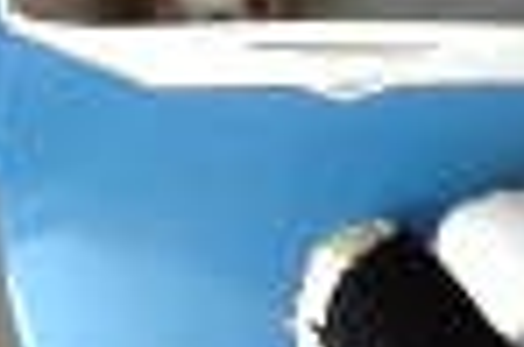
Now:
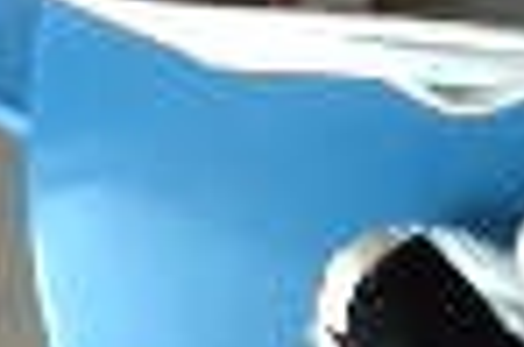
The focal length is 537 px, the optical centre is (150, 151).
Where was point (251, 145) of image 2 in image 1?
[192, 152]
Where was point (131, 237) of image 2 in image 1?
[92, 245]
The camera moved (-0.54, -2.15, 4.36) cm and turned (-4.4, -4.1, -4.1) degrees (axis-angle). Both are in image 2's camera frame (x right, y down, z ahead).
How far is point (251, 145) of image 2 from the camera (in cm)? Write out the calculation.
Match in image 1: (192, 152)
Lens distortion: small
With the camera's turn undone = (192, 152) rotated by (4.4, 4.1, 4.1) degrees = (232, 115)
Disparity in y = 115 - 145 = -30 px
Pixels from centre = 115 - 151 = -36 px
Depth = (focal length * move down - pixels from centre * move ahead) / disparity = (537 * (-2.15) - (-36) * 4.36) / (-30) = (-1154.55 - (-156.96)) / (-30) = -997.59 / (-30) = 33.3 cm
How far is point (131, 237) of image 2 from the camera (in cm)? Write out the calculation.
Match in image 1: (92, 245)
Lens distortion: small
With the camera's turn undone = (92, 245) rotated by (4.4, 4.1, 4.1) degrees = (126, 200)
Disparity in y = 200 - 237 = -37 px
Pixels from centre = 200 - 151 = 49 px
Depth = (focal length * move down - pixels from centre * move ahead) / disparity = (537 * (-2.15) - 49 * 4.36) / (-37) = (-1154.55 - 213.64) / (-37) = -1368.19 / (-37) = 37.0 cm
